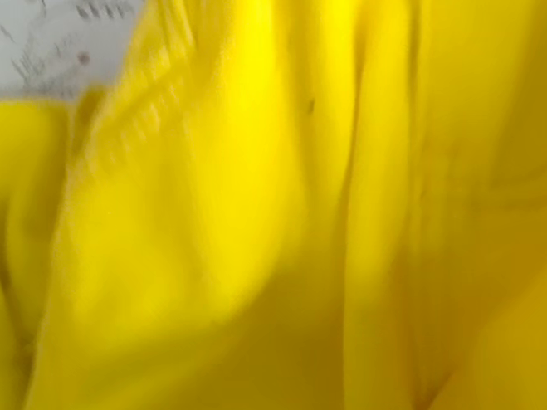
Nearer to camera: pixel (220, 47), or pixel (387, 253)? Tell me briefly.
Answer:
Looks like pixel (220, 47).
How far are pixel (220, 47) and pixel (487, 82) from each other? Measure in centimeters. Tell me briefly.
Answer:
Roughly 6.1 centimeters in a straight line.
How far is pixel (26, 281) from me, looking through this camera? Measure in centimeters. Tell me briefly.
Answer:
The camera is 21.3 centimeters from pixel (26, 281).
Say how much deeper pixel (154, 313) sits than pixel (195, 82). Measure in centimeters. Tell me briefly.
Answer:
Depth difference is 2.2 centimeters.
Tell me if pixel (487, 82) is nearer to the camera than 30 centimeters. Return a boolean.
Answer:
true
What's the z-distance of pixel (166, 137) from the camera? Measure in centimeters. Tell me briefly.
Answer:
Around 12.9 centimeters.
